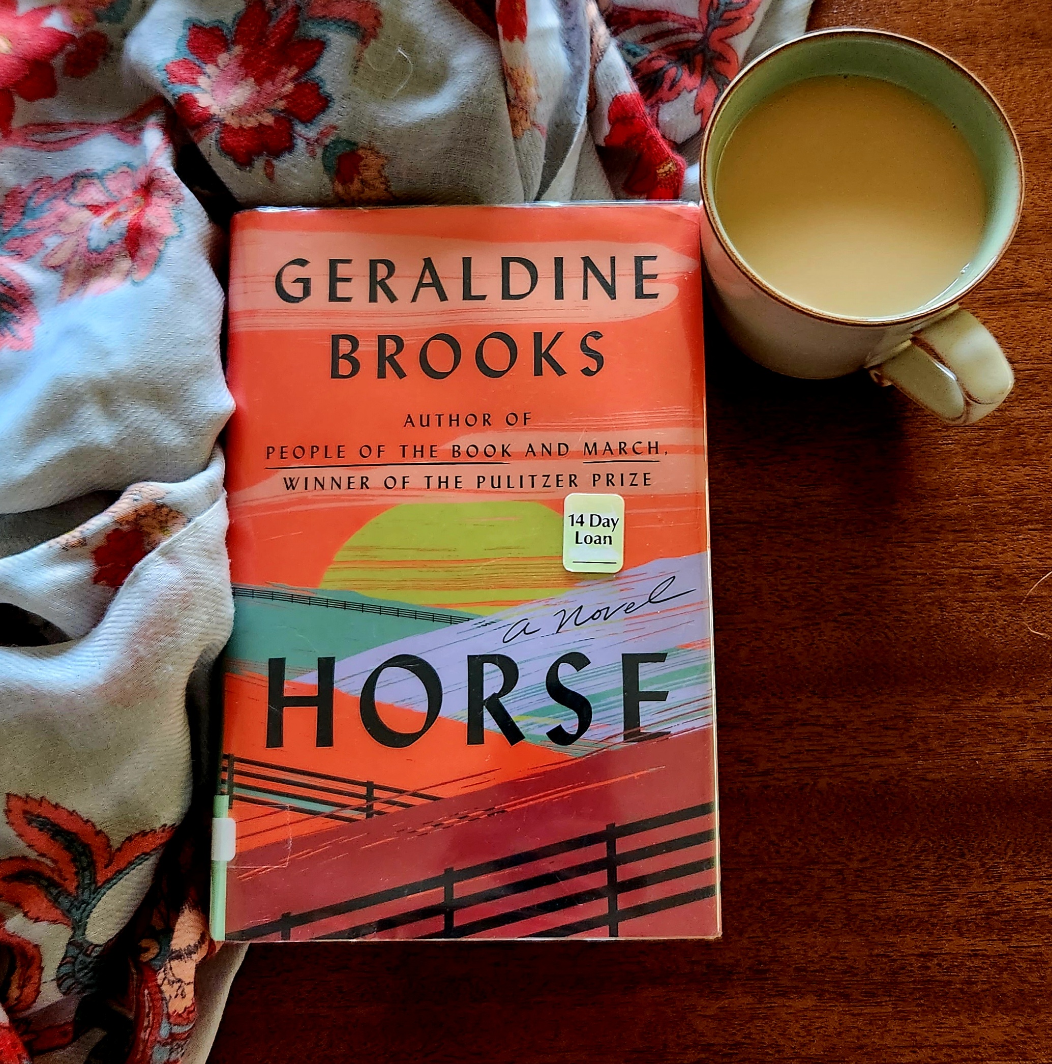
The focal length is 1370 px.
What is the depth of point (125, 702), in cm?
40.2
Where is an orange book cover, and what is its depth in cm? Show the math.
Location: (467, 575)
Edge pixels: (461, 938), (472, 209)
Span in pixels = √((472 − 461)² + (938 − 209)²) = 729 px
Real span ≈ 22.1 cm
Depth = focal length × real span ÷ span in pixels = 1370 × 22.1 ÷ 729 = 41.5 cm
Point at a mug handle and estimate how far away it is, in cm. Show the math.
Location: (950, 369)
Edge pixels: (873, 366), (1014, 377)
Span in pixels = √((1014 − 873)² + (377 − 366)²) = 141 px
Real span ≈ 4.1 cm
Depth = focal length × real span ÷ span in pixels = 1370 × 4.1 ÷ 141 = 39.8 cm
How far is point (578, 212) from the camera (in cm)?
42.5
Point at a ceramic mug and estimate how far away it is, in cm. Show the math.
Location: (895, 342)
Edge pixels: (837, 29), (923, 406)
Span in pixels = √((923 − 837)² + (406 − 29)²) = 387 px
Real span ≈ 11.4 cm
Depth = focal length × real span ÷ span in pixels = 1370 × 11.4 ÷ 387 = 40.4 cm
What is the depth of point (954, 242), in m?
0.410
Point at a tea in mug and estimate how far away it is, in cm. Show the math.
Location: (851, 196)
Edge pixels: (723, 155), (979, 238)
Span in pixels = √((979 − 723)² + (238 − 155)²) = 269 px
Real span ≈ 8.1 cm
Depth = focal length × real span ÷ span in pixels = 1370 × 8.1 ÷ 269 = 41.3 cm
